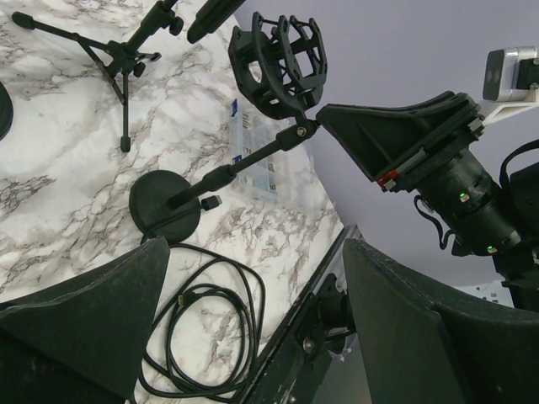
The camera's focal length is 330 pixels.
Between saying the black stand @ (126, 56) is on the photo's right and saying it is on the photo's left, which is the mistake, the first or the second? the first
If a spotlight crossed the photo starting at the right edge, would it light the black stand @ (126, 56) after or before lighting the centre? after
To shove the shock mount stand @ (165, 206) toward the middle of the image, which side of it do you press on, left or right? left
